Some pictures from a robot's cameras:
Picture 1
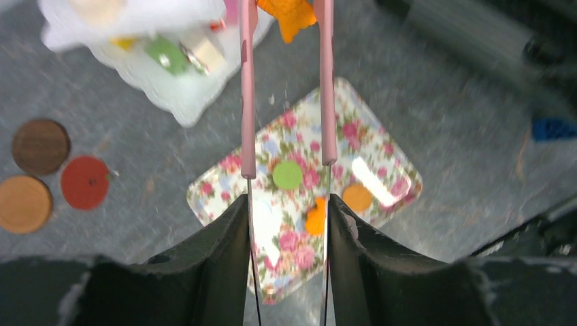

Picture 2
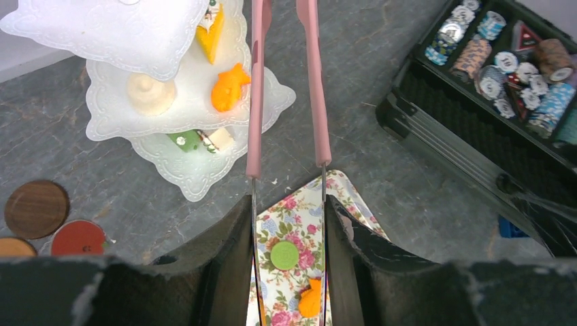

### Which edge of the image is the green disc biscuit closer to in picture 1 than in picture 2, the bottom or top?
Top

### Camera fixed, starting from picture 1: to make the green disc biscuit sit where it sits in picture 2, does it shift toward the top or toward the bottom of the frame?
Toward the bottom

